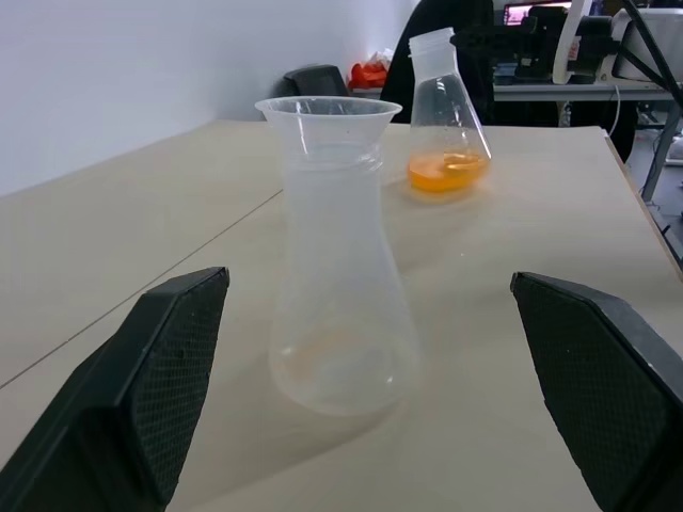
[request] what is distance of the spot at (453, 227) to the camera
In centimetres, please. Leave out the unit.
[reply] 40.0
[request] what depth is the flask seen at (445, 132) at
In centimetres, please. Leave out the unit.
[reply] 42.8
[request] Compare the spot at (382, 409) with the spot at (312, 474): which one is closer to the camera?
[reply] spot at (312, 474)
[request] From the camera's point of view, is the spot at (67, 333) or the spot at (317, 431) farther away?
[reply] spot at (67, 333)
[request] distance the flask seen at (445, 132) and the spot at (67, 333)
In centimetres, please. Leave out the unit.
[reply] 37.8
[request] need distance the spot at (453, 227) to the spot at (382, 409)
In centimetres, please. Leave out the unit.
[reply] 22.8
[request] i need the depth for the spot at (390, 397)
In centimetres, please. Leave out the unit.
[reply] 22.4
